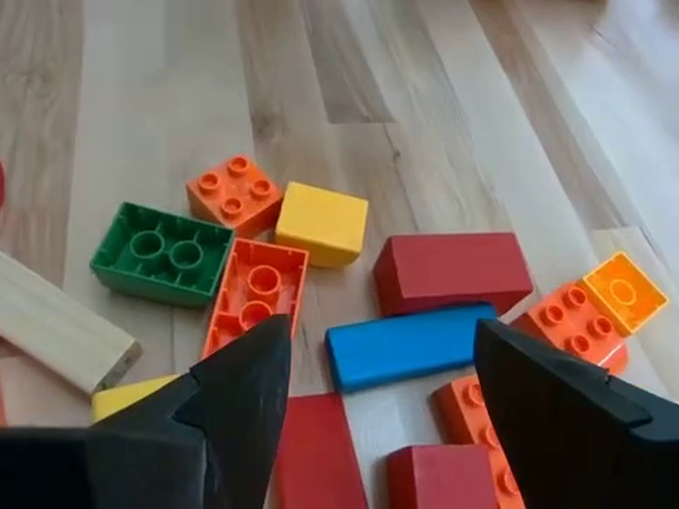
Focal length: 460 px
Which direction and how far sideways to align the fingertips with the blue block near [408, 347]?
Right: 1.5 centimetres

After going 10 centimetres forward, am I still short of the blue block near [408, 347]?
Nope

